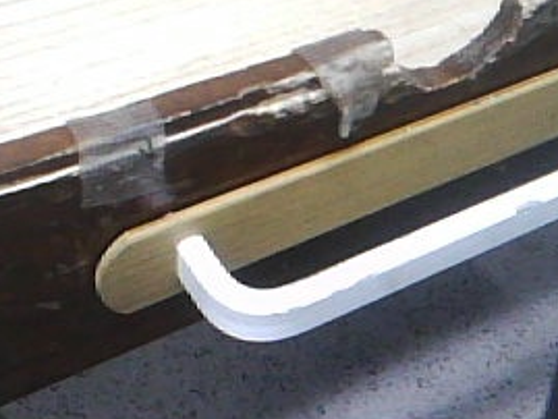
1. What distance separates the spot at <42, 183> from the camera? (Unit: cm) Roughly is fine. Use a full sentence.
In camera coordinates, the spot at <42, 183> has a depth of 21cm.
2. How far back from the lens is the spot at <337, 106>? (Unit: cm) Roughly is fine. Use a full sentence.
From the viewpoint of this photo, the spot at <337, 106> is 24cm away.
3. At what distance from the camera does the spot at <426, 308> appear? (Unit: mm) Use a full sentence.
In camera coordinates, the spot at <426, 308> has a depth of 424mm.
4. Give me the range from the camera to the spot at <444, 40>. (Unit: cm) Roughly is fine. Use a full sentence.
In this image, the depth of the spot at <444, 40> is roughly 35cm.
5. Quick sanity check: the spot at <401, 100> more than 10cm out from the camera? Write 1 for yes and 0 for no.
1
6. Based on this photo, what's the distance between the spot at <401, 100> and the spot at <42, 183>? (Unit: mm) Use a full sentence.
From the spot at <401, 100> to the spot at <42, 183> it is 93mm.
